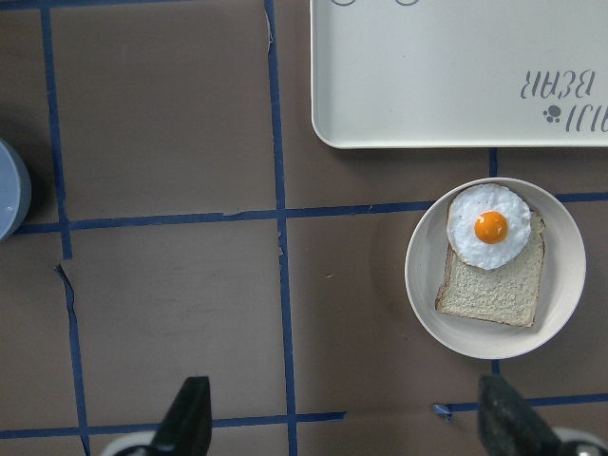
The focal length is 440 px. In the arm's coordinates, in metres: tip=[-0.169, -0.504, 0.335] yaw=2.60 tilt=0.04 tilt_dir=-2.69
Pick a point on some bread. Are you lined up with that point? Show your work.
Bread: pixel (501, 294)
Spot straight below the gripper: (311, 258)
Error right in the picture ≈ 0.209 m
Error up in the picture ≈ -0.041 m
Picture right, in the arm's axes = (cos(yaw), sin(yaw)) = (cos(2.60), sin(2.60)) = (-0.857, 0.516)
Picture up, in the arm's axes = (-sin(yaw), cos(yaw)) = (-0.516, -0.857)
Move = error right × picture right + error up × picture up = 0.209 × (-0.857, 0.516) + (-0.041) × (-0.516, -0.857) = (-0.158, 0.143) m
Goal = tip + move = (-0.169, -0.504) + (-0.158, 0.143) = (-0.327, -0.361) m
Length of the move = √((-0.158)² + 0.143²) = 0.213 m
Lined up (within 0.02 m)? 0.213 ≥ 0.02, so no
